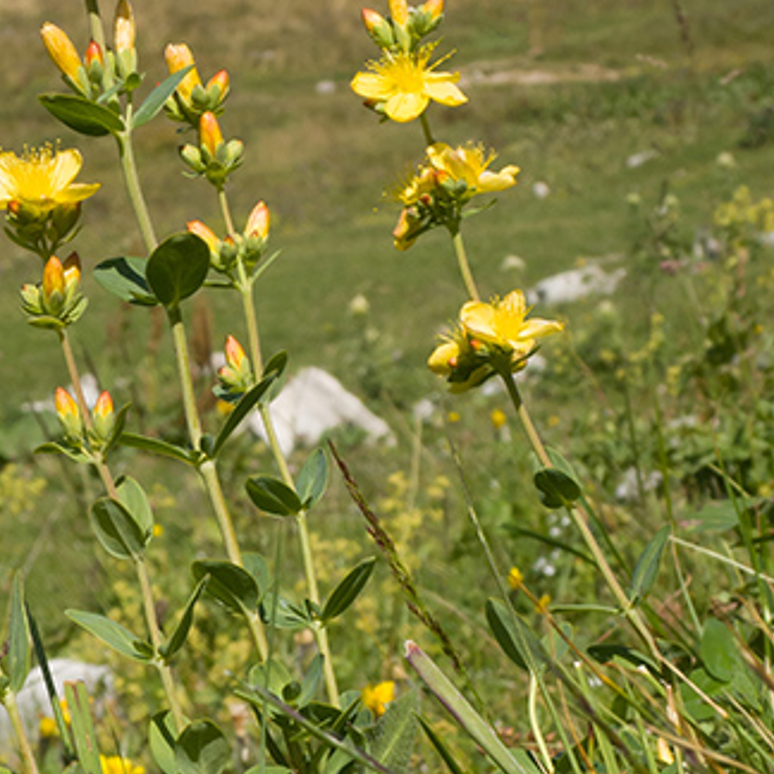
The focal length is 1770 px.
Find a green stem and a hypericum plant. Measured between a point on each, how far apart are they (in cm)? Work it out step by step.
Green stem: pixel (283, 459), depth ≈ 30.1 cm
Hypericum plant: pixel (166, 261), depth ≈ 28.2 cm
Difference across the image ≈ 3.8 cm
Depth difference = 30.1 - 28.2 = 1.9 cm
Total distance = sqrt(difference across the image^2 + depth difference^2) = sqrt(3.8^2 + 1.9^2) = 4.2 cm
